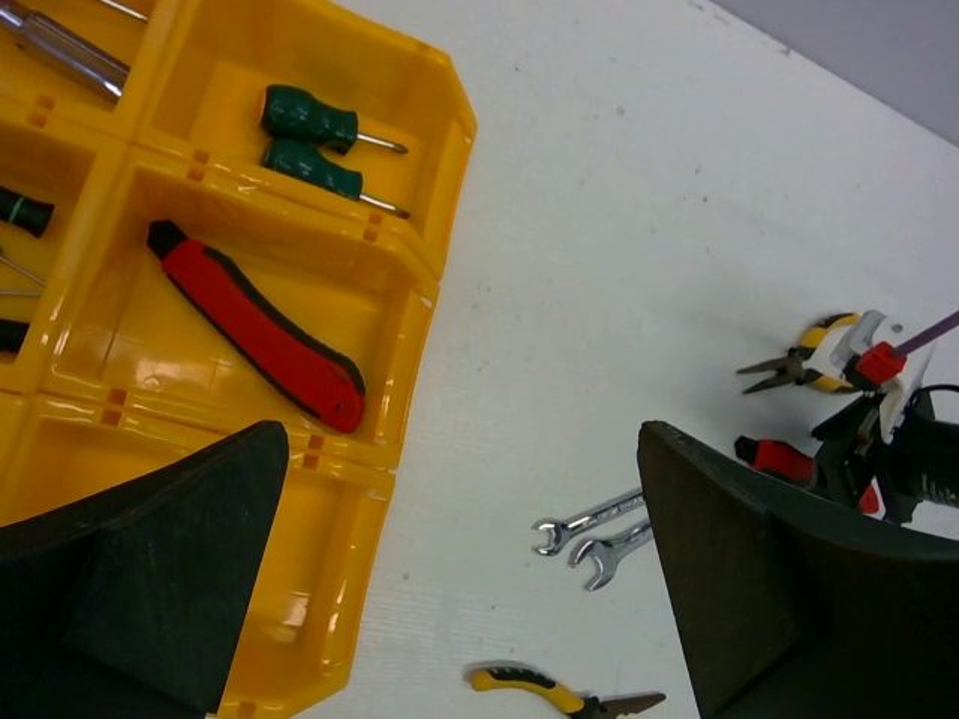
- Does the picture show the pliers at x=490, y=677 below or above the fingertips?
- below
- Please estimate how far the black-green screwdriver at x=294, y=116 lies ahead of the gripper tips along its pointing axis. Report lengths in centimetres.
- 25.2cm
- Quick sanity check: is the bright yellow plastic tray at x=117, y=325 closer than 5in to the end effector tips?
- no
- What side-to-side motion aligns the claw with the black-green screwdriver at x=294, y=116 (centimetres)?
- left: 10.6cm
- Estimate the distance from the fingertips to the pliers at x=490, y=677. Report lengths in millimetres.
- 283mm
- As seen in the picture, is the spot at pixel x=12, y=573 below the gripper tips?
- yes
